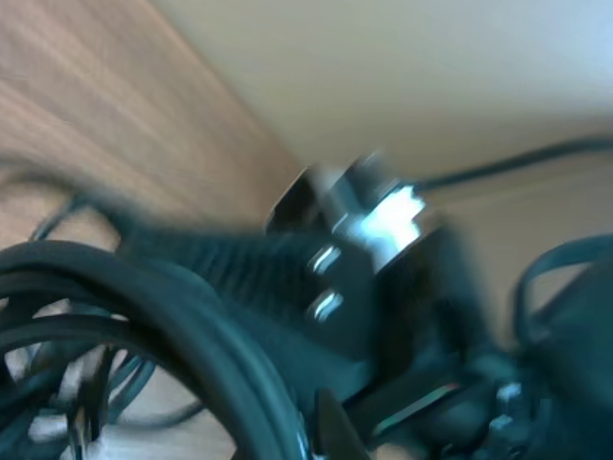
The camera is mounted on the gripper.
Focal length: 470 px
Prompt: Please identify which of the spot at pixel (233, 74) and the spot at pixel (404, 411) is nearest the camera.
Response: The spot at pixel (404, 411)

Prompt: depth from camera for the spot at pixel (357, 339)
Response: 13.6 centimetres

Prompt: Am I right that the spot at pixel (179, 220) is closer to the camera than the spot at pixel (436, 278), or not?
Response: No

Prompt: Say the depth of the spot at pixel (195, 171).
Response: 56.5 centimetres

